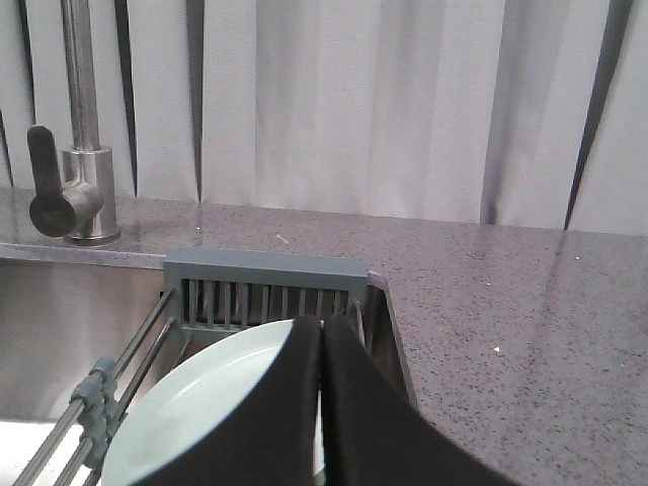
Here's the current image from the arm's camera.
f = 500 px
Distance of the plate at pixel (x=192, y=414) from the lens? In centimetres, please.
Its depth is about 35.8 centimetres.

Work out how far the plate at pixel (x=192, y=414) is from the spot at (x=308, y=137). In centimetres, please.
Straight line: 36.0 centimetres.

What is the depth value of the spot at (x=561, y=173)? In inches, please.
I'd say 24.4 inches.

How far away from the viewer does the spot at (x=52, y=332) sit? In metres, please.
0.490 metres or so.

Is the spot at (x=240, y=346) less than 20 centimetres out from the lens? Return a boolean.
false

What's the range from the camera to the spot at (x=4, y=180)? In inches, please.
Estimated at 24.4 inches.

